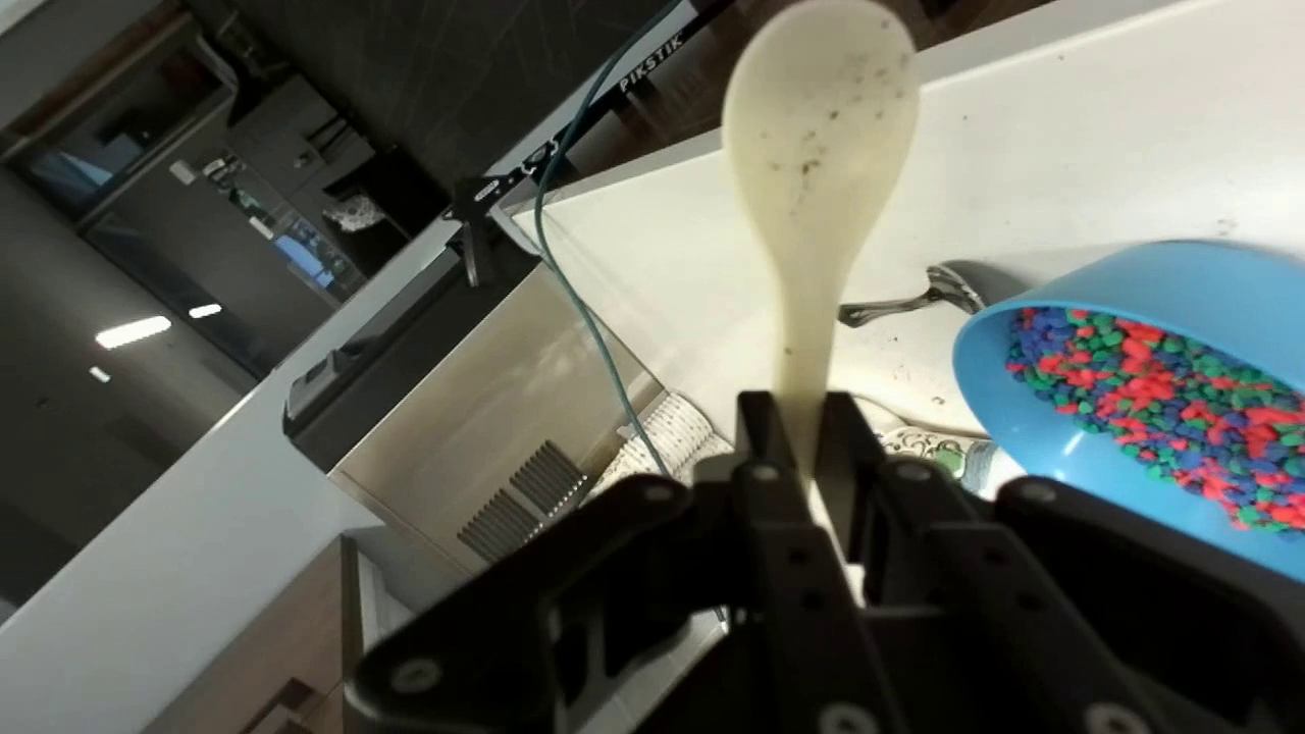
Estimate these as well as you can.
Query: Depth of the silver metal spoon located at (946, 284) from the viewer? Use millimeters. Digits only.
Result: 408
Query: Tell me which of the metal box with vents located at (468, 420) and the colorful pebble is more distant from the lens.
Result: metal box with vents
